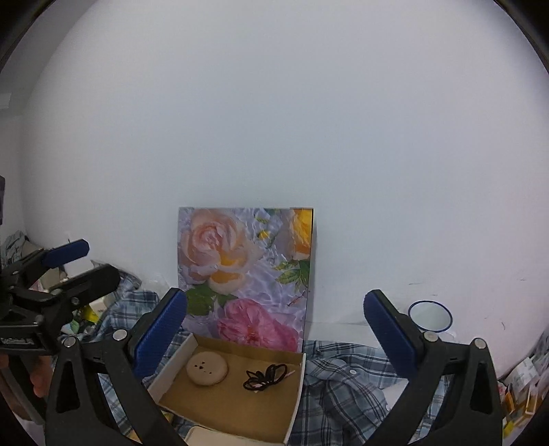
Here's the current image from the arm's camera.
[INFO] further back: the white enamel mug at x=431, y=316 or the blue plaid shirt at x=343, y=384: white enamel mug
[INFO] camera-to-open cardboard box at x=172, y=364 distance (millimeters): 303
[INFO] viewer distance to the flower-printed board at x=250, y=274 (millimeters): 394
[INFO] depth to the surface at x=129, y=304 (millimeters): 416
[INFO] depth diff the surface at x=199, y=317 - the surface at x=267, y=375 (millimeters): 124
